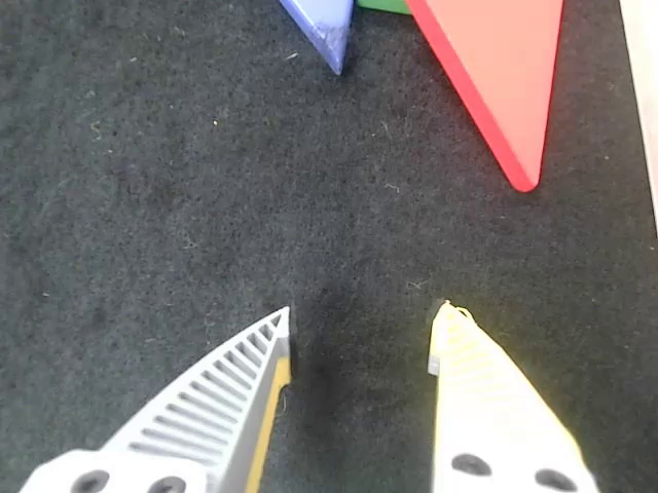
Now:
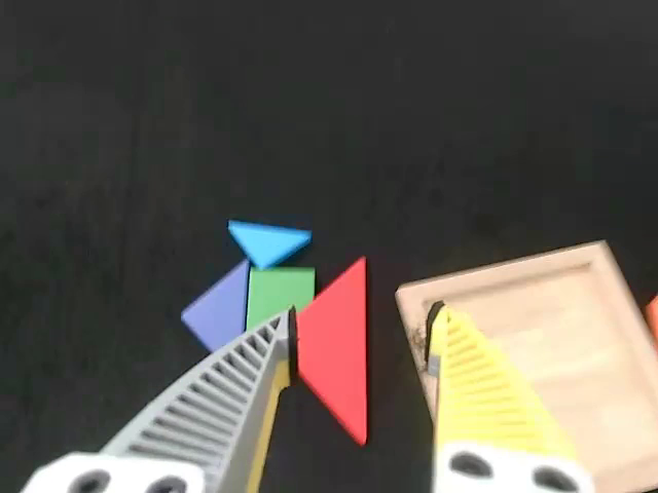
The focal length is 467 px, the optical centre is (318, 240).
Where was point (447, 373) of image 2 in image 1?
on the gripper
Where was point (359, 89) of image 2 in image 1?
out of view
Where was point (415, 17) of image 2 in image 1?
out of view
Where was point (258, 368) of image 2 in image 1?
on the gripper
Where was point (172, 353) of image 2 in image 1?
[229, 19]
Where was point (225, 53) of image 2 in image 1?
out of view
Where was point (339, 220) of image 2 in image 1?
out of view
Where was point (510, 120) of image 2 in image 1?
out of view
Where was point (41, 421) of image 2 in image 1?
[22, 90]
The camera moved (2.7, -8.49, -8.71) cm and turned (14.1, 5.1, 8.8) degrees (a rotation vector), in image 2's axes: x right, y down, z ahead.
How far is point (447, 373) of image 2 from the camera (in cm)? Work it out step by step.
In image 1: it moves with the camera, so can't triangulate
Depth by eye: about 10.2 cm
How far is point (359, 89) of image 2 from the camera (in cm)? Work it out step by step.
In image 1: out of view, so can't triangulate
Depth by eye: about 30.8 cm
